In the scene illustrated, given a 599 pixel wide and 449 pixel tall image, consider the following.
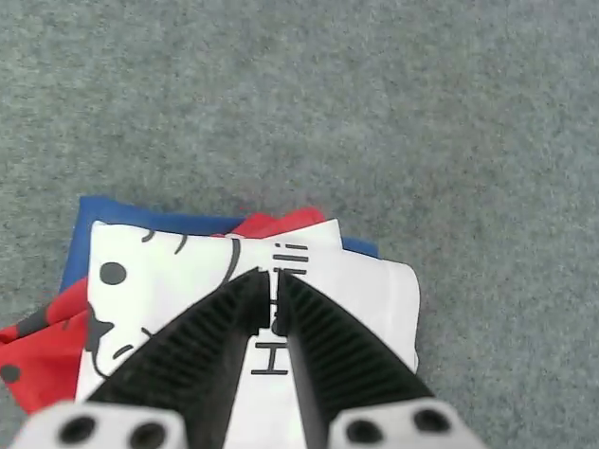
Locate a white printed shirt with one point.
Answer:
(348, 300)

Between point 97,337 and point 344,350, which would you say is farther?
point 97,337

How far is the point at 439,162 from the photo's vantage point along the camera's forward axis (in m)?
0.29

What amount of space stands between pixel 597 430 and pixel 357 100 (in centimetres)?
27.7

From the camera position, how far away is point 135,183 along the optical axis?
252mm

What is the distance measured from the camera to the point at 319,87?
283 mm

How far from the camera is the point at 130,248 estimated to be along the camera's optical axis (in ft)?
0.60

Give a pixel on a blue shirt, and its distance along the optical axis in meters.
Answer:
(121, 211), 0.227 meters

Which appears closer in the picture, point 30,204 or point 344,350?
point 344,350

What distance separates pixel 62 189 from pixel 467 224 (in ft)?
0.83

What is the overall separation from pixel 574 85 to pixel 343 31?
182 mm

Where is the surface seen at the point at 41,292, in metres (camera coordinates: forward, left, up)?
(0.234, 0.141, -0.037)

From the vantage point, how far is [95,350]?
0.18 metres

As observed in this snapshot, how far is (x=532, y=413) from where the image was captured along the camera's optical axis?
0.937ft

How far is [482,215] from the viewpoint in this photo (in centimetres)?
29.5

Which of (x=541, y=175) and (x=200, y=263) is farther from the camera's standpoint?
(x=541, y=175)

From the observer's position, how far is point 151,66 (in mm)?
262

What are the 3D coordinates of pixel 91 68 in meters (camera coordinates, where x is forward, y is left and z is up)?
(0.254, 0.123, 0.092)

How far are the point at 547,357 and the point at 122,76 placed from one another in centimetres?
32.8

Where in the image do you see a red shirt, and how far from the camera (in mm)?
(35, 348), 196 mm
